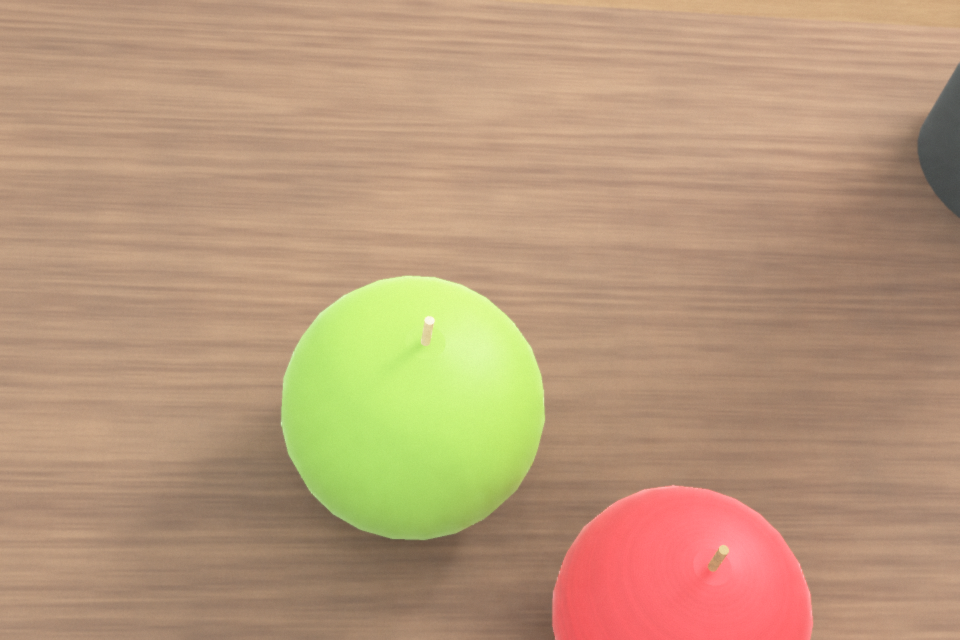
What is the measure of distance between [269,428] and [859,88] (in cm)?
26.8

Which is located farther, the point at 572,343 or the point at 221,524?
the point at 572,343

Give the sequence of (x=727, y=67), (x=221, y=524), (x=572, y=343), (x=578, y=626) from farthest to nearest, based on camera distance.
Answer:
(x=727, y=67) > (x=572, y=343) > (x=221, y=524) > (x=578, y=626)

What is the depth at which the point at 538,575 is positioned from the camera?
40.2 cm

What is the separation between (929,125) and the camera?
20.09 inches

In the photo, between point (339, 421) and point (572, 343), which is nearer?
point (339, 421)

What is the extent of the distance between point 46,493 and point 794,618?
0.689 feet

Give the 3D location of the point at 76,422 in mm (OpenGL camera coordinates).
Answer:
(-119, -30, -410)

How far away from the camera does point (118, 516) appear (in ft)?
1.296

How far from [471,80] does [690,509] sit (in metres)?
0.213

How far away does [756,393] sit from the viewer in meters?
0.448

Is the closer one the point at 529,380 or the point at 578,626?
the point at 578,626

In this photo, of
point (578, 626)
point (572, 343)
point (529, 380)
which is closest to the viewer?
point (578, 626)

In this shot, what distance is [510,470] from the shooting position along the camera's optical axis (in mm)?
369

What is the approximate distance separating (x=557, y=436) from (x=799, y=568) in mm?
96

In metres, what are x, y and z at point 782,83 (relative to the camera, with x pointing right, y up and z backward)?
(0.115, 0.090, -0.528)

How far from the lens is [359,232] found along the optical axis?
1.516 feet

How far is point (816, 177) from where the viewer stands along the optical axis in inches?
19.82

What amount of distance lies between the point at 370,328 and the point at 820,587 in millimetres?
159

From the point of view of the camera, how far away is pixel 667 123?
0.508 meters

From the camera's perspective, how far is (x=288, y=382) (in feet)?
1.232

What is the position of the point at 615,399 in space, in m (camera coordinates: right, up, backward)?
(0.043, -0.025, -0.439)

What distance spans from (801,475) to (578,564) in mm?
108
